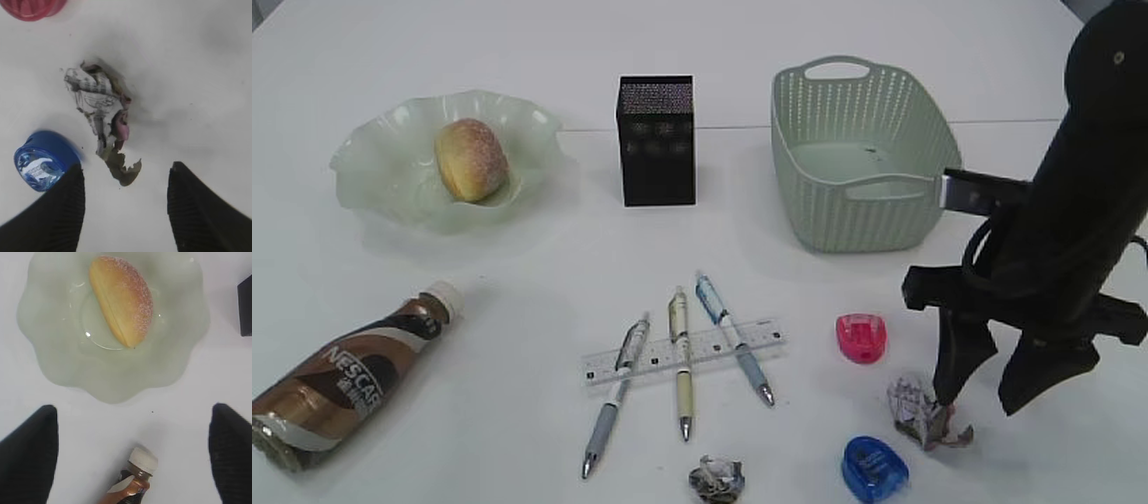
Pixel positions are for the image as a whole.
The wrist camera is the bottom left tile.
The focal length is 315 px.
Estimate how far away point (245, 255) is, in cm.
44.3
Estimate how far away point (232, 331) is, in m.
0.427
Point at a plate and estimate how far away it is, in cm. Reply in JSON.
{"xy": [50, 354], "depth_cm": 36.4}
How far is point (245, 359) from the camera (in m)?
0.422
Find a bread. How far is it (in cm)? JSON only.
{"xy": [121, 300], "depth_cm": 35.8}
